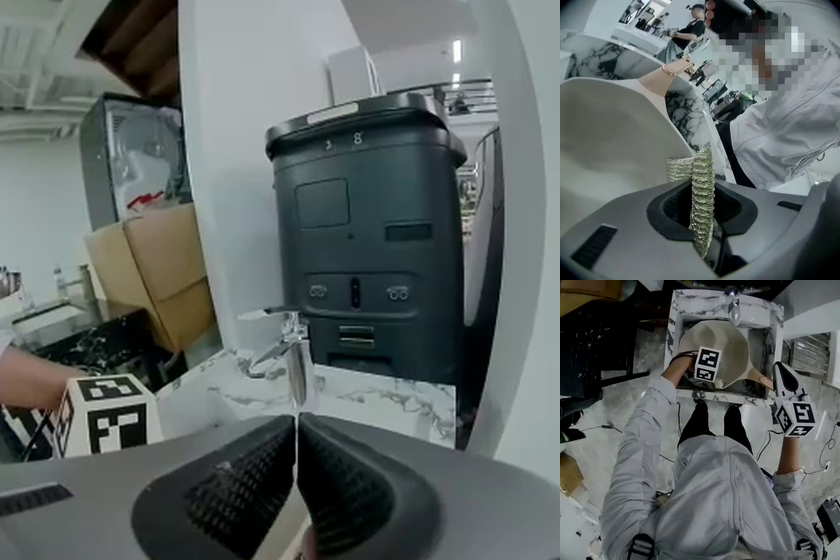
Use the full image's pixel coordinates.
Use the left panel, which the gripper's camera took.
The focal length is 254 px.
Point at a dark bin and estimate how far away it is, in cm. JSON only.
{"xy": [375, 234], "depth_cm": 63.9}
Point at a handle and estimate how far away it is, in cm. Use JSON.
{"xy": [297, 331], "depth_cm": 35.4}
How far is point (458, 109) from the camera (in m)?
3.78
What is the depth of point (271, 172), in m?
1.02
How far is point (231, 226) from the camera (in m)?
0.86
